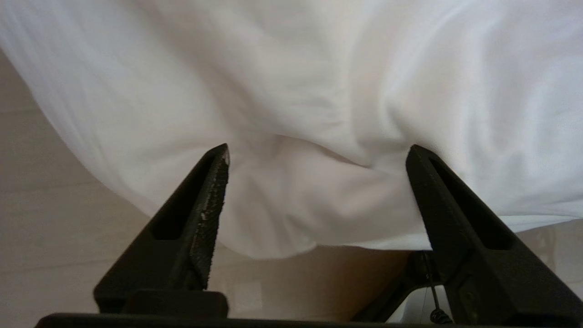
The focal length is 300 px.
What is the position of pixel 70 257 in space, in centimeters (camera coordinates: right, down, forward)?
(-54.1, 21.8, 72.1)

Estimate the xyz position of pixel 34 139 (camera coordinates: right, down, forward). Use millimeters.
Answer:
(-636, -73, 731)

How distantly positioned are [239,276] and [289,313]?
0.526 ft

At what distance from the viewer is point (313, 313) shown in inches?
29.94

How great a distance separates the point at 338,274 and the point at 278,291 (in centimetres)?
15.7

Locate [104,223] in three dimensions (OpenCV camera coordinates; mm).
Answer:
(-460, 136, 730)

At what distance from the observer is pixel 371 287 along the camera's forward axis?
0.78 metres

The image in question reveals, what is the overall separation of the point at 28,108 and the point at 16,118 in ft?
0.12

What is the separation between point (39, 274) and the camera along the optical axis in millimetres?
715

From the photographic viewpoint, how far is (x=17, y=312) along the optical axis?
707mm

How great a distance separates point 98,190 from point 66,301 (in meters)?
0.28

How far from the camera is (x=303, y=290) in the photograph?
751 mm

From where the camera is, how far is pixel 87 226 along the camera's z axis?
0.73m

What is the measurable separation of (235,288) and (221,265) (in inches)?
2.65

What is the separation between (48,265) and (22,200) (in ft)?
0.57

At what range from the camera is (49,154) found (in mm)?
731

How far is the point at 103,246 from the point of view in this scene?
0.73 m

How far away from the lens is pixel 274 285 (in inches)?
29.45
